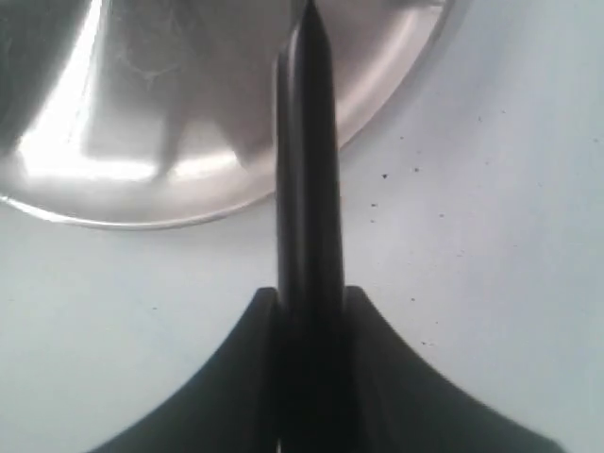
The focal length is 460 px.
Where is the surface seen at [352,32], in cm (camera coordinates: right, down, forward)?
(2.1, -6.9, 18.7)

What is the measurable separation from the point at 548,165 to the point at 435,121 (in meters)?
0.052

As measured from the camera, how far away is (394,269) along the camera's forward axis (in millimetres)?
208

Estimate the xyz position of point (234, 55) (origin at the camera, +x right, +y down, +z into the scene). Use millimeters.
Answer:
(-27, -61, 190)

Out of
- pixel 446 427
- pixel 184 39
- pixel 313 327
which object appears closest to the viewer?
pixel 446 427

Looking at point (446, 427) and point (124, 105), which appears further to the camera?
point (124, 105)

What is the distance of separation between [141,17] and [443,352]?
19.4 centimetres

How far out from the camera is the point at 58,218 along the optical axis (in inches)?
7.84

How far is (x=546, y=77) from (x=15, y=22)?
218 millimetres

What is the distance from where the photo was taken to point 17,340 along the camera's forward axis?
0.720 ft

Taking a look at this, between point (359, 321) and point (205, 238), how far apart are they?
12.4 centimetres

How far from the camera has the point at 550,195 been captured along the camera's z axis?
0.657ft

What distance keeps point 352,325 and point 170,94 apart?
13.7cm

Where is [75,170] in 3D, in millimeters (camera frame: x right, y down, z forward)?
(-96, -15, 199)

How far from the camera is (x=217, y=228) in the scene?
0.207 m

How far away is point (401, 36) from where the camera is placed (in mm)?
186

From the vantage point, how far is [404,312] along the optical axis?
21.1 cm

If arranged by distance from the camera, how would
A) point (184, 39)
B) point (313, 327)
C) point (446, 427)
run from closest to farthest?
1. point (446, 427)
2. point (313, 327)
3. point (184, 39)

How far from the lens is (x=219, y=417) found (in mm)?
67

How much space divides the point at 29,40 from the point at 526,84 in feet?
0.669

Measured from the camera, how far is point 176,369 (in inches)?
8.65

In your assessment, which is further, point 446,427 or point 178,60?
point 178,60

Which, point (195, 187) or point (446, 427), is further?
point (195, 187)
